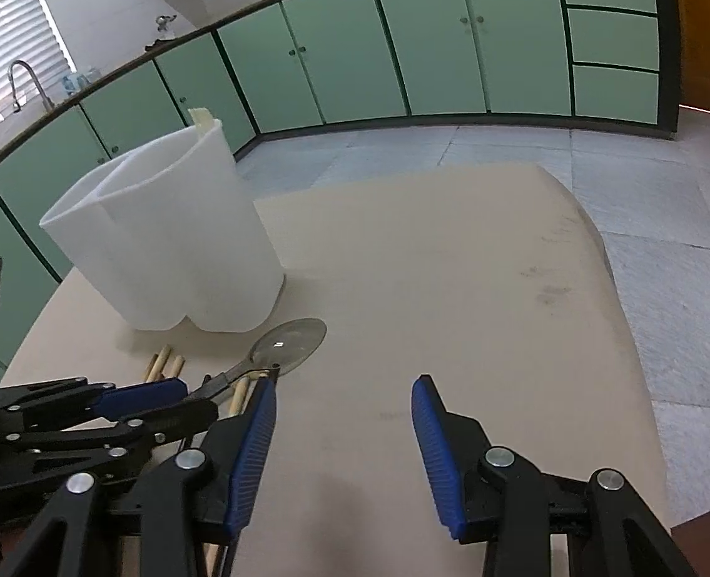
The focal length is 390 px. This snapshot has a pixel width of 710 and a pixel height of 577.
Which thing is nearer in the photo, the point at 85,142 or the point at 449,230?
the point at 449,230

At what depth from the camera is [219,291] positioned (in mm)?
211

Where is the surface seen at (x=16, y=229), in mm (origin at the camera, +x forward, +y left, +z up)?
(980, 1230, 216)

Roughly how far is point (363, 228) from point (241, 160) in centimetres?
187.2

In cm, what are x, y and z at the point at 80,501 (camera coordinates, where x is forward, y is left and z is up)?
(5.5, 5.6, -4.4)

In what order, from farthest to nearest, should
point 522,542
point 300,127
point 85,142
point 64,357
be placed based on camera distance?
1. point 300,127
2. point 85,142
3. point 64,357
4. point 522,542

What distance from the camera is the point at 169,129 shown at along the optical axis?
4.907 ft

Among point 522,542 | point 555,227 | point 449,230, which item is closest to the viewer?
point 522,542

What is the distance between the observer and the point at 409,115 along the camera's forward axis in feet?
5.172

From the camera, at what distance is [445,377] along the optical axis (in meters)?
0.176

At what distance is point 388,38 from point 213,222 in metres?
1.521

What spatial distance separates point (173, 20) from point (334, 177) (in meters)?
1.648

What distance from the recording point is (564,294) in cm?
18.7

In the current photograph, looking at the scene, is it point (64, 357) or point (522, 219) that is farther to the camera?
point (64, 357)

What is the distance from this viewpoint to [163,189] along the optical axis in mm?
158

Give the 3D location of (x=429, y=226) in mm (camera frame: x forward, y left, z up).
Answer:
(262, -52, 43)

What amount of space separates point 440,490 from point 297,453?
4.14 inches

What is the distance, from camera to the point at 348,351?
0.205 metres

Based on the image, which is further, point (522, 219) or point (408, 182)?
point (408, 182)

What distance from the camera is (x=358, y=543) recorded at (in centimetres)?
13.0

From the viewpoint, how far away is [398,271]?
0.239m

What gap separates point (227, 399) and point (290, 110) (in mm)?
1909

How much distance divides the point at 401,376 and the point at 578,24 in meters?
1.450
